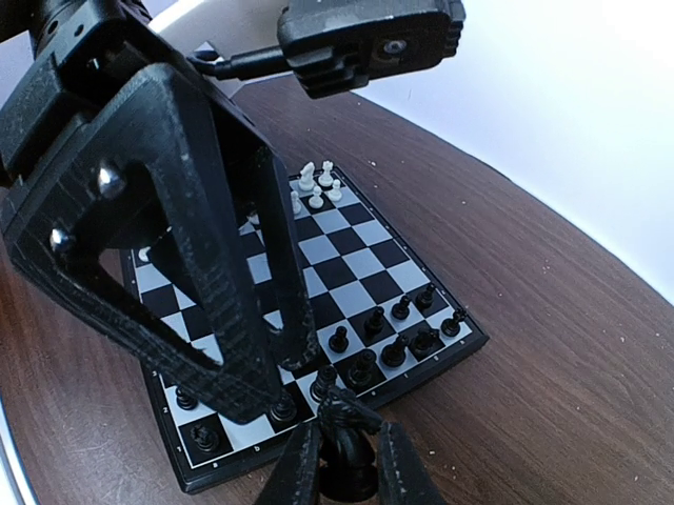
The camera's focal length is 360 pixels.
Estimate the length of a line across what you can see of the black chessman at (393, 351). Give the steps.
True size ~ 2.3 cm
Edge pixels: (391, 367), (396, 339)
Size in pixels = sqrt((396 - 391)**2 + (367 - 339)**2) = 28 px
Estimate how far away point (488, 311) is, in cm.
34.1
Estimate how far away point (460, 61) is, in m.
0.53
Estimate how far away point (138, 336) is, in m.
0.07
